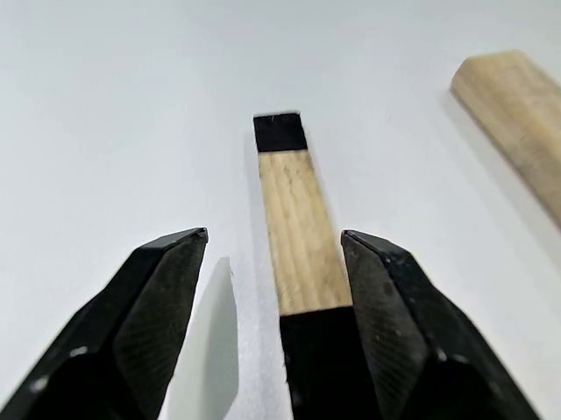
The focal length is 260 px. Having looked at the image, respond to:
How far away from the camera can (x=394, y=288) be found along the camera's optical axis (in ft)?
0.202

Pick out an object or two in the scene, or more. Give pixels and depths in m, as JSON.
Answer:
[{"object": "short crossbar", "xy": [294, 219], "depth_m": 0.117}]

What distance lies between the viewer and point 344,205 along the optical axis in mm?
132

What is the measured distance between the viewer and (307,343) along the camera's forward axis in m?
0.088

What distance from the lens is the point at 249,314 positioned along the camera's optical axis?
10.9cm

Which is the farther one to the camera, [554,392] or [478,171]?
[478,171]

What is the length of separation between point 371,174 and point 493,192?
62mm

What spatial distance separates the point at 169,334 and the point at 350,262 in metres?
0.059

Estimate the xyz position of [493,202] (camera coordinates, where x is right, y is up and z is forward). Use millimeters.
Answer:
(107, 11, 133)

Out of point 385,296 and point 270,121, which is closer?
point 385,296

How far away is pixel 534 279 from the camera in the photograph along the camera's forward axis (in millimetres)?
110

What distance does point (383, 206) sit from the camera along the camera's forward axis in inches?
5.23

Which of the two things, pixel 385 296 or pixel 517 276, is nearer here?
pixel 385 296

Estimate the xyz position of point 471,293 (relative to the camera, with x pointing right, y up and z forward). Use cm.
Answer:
(7.7, -2.8, 10.8)

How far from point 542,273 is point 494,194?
0.044 metres

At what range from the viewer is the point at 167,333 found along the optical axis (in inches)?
2.70

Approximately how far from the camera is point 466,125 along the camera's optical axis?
163 millimetres

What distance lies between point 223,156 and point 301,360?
111 mm
